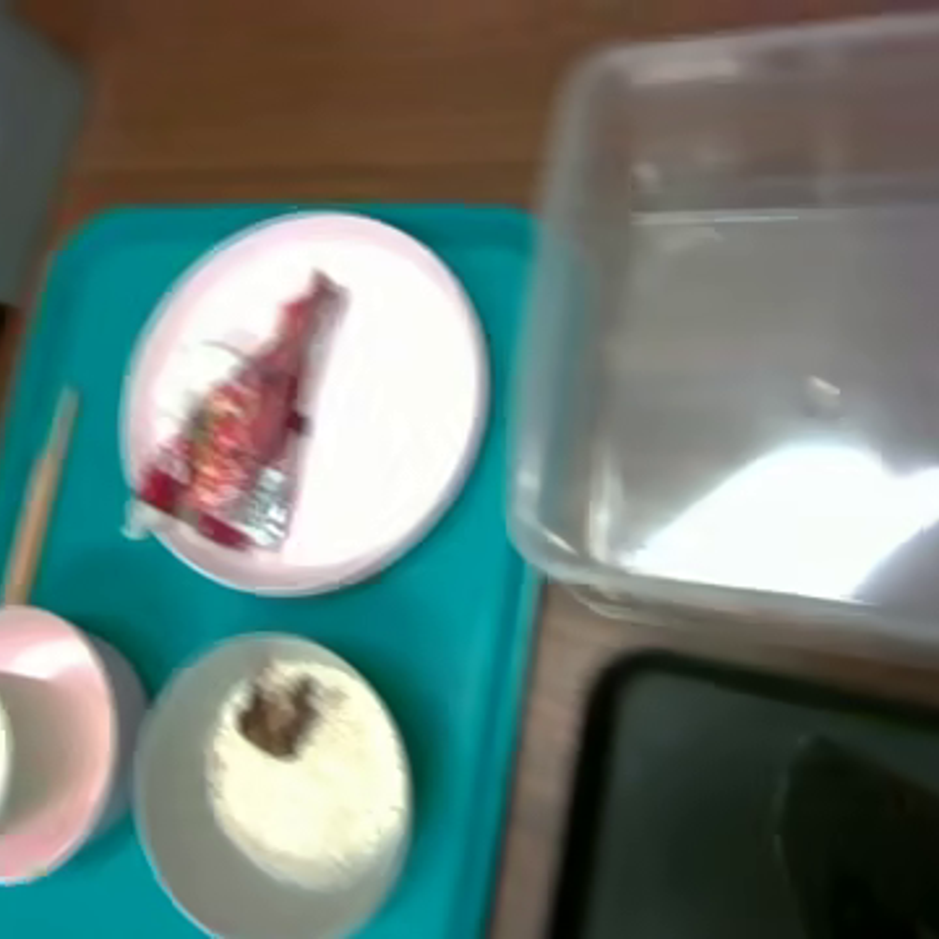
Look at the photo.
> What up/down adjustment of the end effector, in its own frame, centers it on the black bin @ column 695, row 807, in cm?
down: 18.1 cm
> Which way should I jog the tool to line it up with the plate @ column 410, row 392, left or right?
right
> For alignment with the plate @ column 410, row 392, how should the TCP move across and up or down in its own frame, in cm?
right: 1.5 cm and down: 6.0 cm
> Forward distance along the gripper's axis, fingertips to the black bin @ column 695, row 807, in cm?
16.7 cm
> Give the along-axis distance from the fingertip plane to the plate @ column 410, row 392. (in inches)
11.6 in
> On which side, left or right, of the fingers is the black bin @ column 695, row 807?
right
